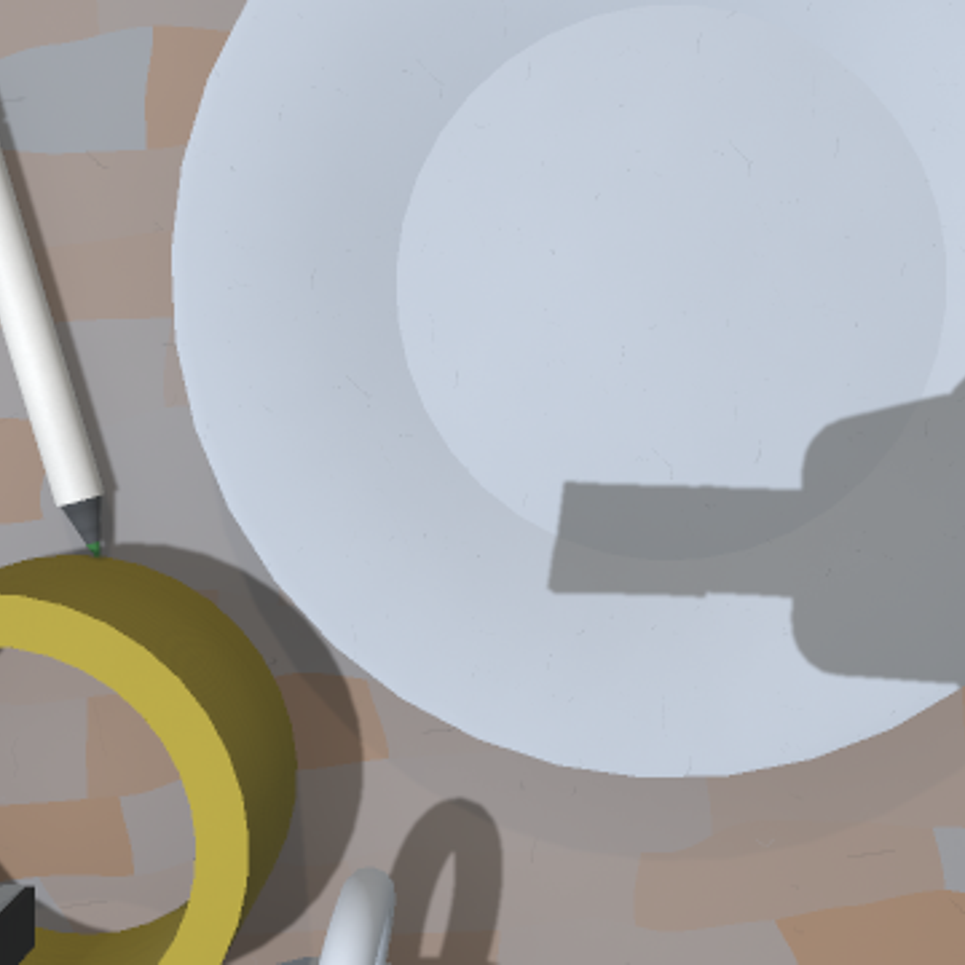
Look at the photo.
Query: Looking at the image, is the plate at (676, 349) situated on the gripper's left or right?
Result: right
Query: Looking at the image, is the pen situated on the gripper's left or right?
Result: left
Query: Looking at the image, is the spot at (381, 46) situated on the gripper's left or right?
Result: left
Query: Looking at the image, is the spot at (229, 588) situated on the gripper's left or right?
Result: left
